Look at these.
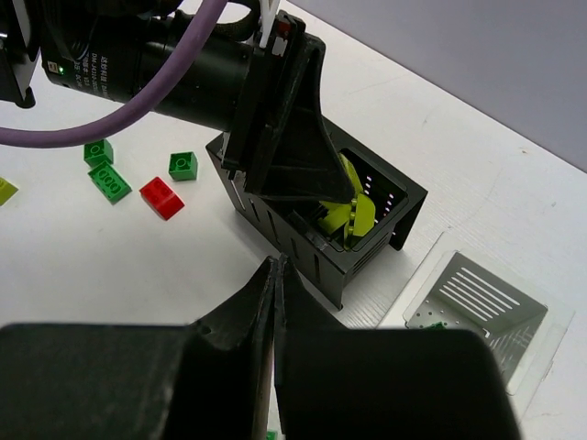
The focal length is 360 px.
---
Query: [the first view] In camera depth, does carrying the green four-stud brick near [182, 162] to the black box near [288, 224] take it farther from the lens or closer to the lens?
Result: closer
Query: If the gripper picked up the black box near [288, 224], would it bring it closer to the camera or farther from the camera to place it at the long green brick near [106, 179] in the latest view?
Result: farther
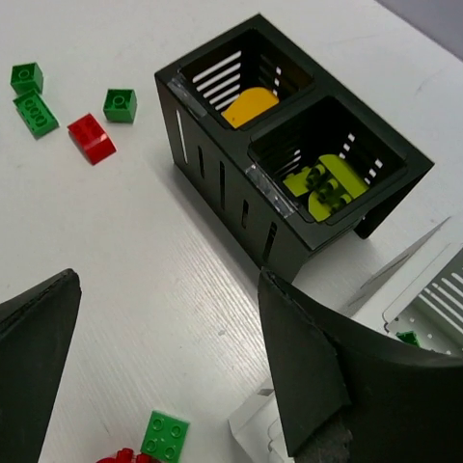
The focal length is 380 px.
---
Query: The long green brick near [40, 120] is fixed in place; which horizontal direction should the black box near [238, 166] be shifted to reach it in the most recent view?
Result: left
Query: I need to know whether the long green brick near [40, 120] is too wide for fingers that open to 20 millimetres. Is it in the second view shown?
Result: Yes.
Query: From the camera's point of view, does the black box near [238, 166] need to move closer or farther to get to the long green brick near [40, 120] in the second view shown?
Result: farther
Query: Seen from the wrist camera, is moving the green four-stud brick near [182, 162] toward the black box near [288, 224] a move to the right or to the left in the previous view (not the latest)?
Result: right
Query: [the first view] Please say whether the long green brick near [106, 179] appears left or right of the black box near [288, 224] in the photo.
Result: left
